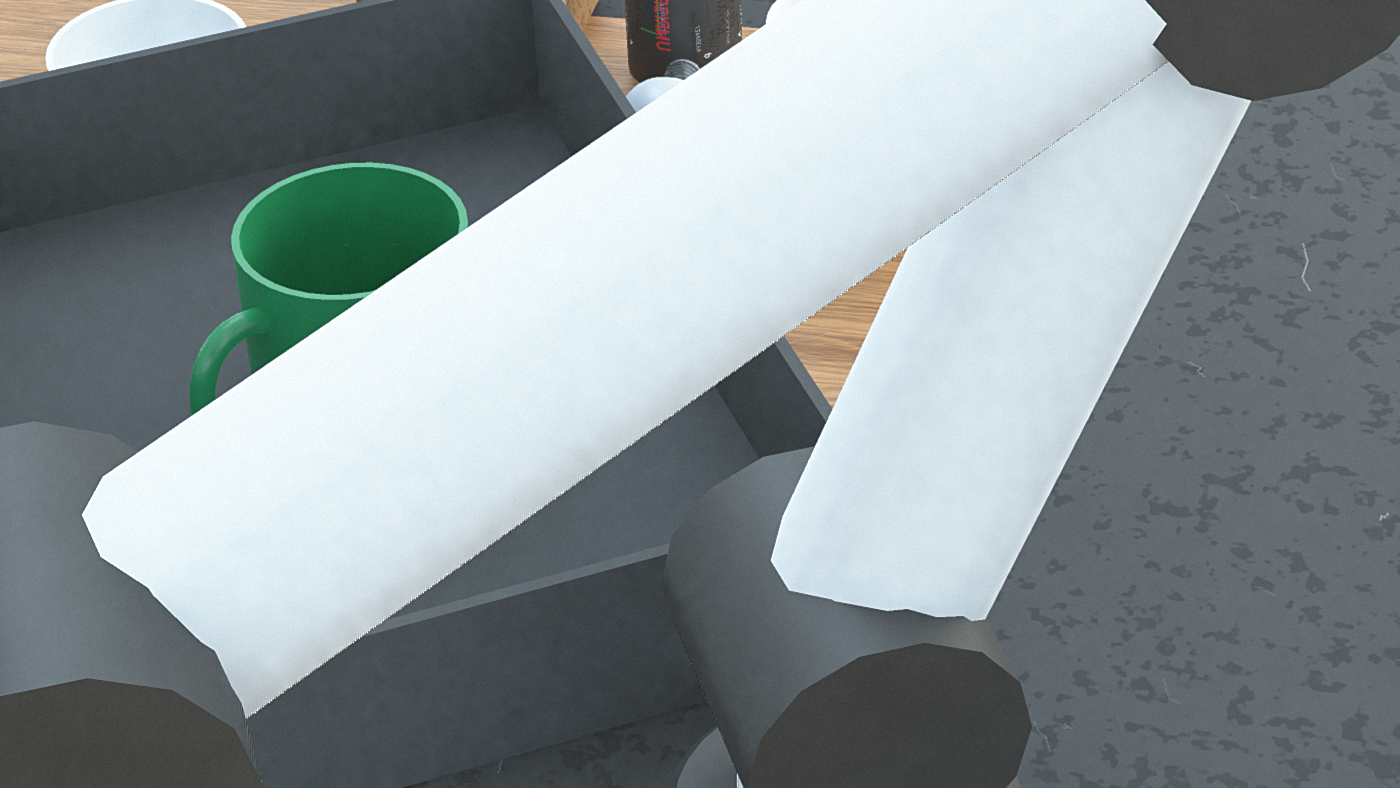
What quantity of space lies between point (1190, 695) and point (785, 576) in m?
0.23

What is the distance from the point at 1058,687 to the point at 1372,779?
0.387 feet

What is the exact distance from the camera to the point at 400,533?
84.6 cm

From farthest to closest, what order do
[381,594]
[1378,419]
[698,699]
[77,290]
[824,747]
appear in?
[77,290], [1378,419], [698,699], [824,747], [381,594]

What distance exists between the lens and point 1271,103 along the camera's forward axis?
1.52m

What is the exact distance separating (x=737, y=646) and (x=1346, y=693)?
27.5 cm

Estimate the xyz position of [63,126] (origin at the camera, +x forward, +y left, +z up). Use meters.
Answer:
(1.452, 0.275, 0.116)

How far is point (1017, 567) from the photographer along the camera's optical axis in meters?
1.28

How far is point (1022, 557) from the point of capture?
1283 mm

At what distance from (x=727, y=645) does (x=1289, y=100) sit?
56.9 centimetres

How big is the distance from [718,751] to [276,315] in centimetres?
25.5

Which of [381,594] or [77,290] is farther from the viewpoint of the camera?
[77,290]

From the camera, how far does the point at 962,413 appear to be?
1.00 metres

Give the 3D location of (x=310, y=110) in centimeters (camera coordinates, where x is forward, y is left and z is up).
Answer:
(149.2, 17.3, 12.6)

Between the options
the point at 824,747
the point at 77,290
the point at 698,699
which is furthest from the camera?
the point at 77,290

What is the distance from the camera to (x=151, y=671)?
798 millimetres

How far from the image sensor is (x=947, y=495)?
3.338 ft

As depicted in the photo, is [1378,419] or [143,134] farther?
[143,134]

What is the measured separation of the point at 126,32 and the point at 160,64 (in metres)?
0.12

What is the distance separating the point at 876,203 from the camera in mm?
885

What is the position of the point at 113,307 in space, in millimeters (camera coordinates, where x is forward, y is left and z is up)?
(1425, 249, 37)

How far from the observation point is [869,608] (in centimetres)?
104.1

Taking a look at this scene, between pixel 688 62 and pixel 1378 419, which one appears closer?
pixel 1378 419
